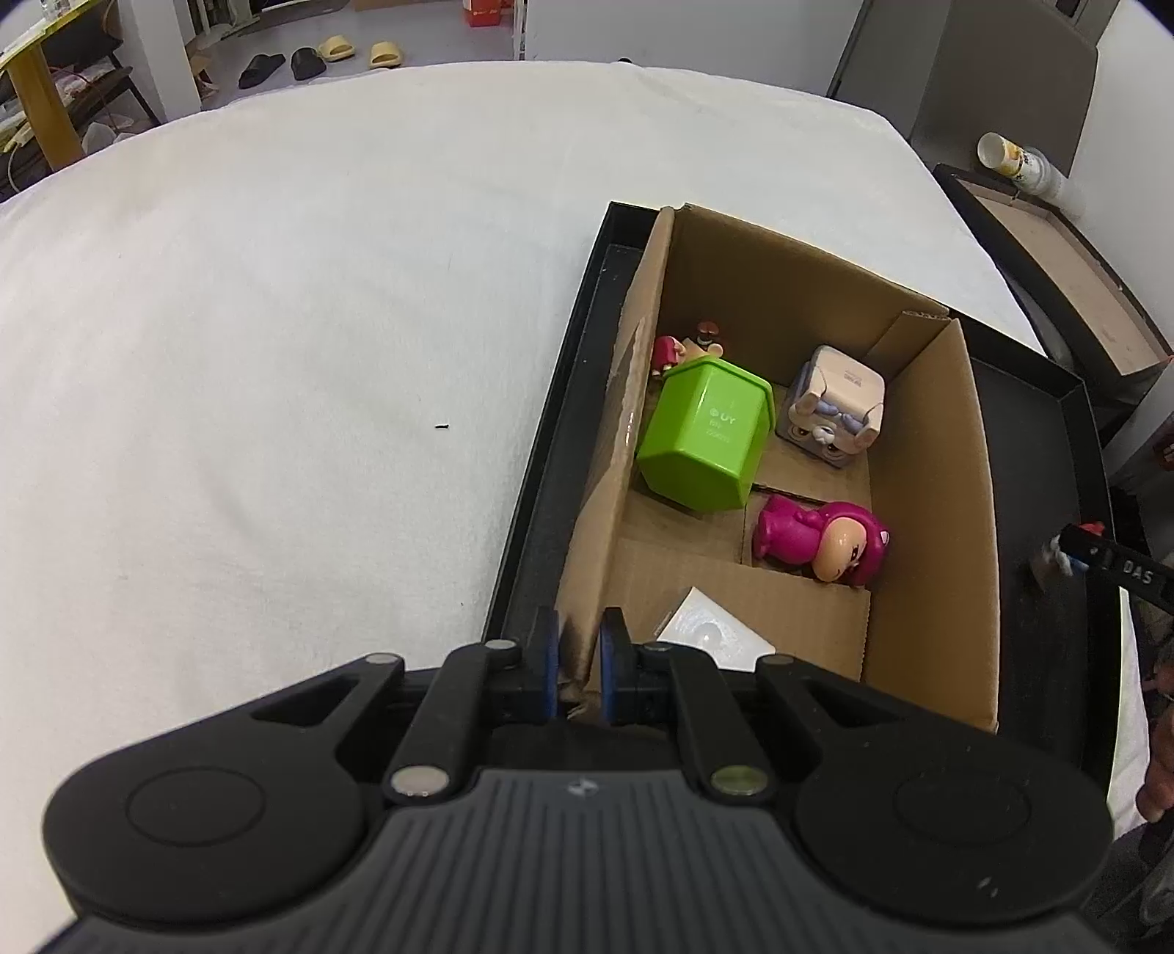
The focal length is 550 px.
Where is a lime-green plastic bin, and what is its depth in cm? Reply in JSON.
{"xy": [701, 445], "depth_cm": 21.3}
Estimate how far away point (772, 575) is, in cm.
24.0
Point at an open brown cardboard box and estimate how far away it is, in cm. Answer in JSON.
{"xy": [932, 514], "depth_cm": 20.6}
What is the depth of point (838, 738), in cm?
6.4
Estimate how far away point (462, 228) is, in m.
0.338
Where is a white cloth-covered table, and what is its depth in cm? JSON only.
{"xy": [256, 353], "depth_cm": 28.2}
